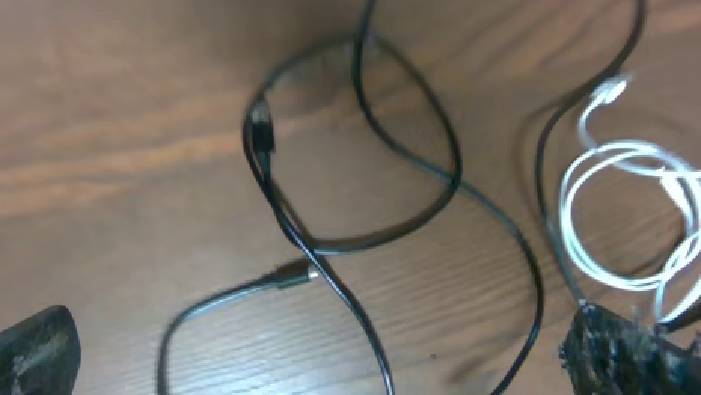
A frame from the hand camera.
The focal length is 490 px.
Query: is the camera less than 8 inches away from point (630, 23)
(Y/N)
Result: N
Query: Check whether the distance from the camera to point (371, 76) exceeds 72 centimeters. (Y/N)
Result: N
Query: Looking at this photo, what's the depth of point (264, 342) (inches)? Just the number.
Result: 12.2
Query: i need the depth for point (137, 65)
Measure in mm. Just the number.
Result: 318
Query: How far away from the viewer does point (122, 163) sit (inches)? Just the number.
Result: 12.3
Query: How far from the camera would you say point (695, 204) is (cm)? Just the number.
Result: 34.3
